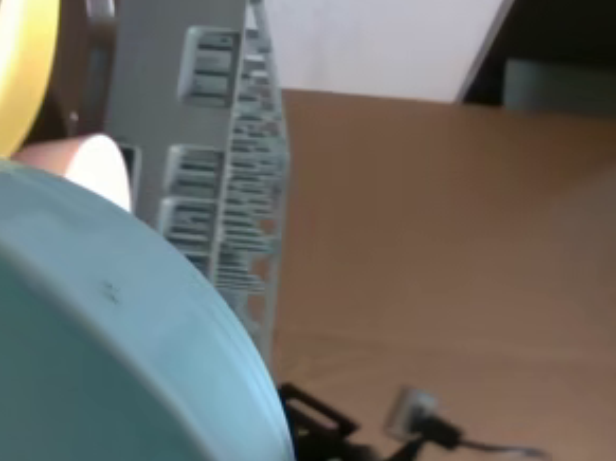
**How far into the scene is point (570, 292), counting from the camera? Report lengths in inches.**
around 44.4 in

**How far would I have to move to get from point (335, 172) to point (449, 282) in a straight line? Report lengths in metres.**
around 0.262 m

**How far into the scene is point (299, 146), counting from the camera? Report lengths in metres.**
around 1.164 m

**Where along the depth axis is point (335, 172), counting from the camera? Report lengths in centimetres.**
around 115.9 cm

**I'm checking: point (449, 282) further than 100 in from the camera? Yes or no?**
no

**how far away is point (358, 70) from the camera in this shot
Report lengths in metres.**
around 1.108 m

